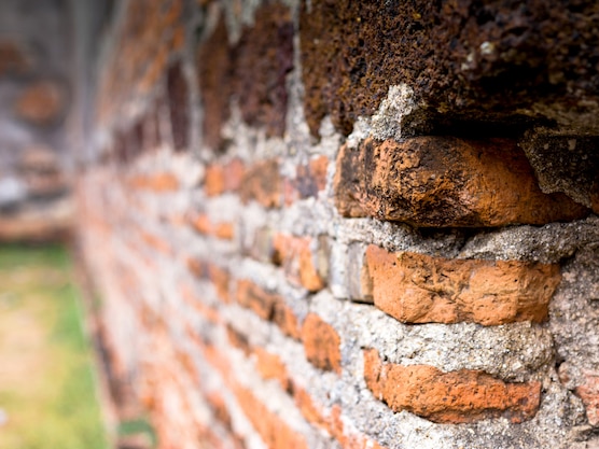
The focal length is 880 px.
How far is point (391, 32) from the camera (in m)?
0.70
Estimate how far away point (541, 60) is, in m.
0.60
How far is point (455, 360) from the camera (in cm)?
72.3
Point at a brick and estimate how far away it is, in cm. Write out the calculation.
Location: (446, 184)
Endpoints: (336, 173), (586, 210)
Size in the image = √((586 - 336)² + (210 - 173)²) = 253 px
Actual size ≈ 20.0 cm
Distance = focal length × actual size / size in the image = 880 × 20.0 / 253 = 69.6 cm
